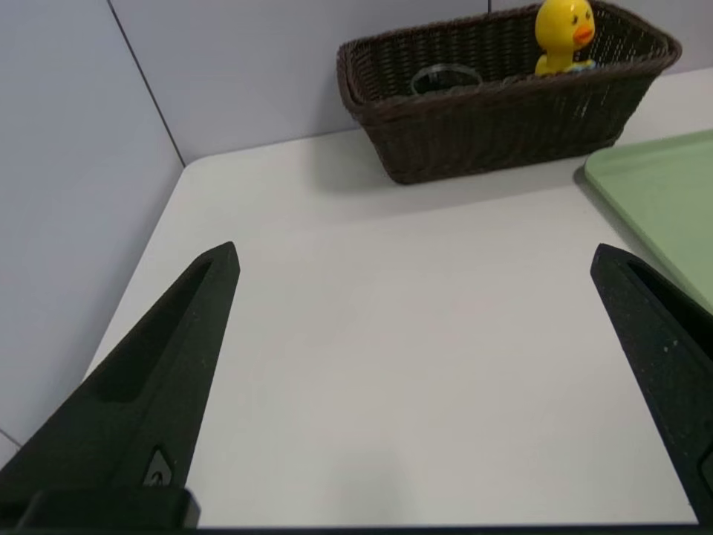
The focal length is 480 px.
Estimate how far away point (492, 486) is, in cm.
24.9
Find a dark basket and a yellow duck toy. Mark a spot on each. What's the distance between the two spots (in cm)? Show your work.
Dark basket: pixel (523, 120), depth: about 42.7 cm
Yellow duck toy: pixel (570, 23), depth: about 45.2 cm
Gap across the image: about 11.3 cm
Depth gap = 45.2 - 42.7 = 2.5 cm
Straight-line distance = sqrt(gap across the image^2 + depth gap^2) = sqrt(11.3^2 + 2.5^2) = 11.6 cm
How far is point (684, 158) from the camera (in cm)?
44.1
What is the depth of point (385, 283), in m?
0.38
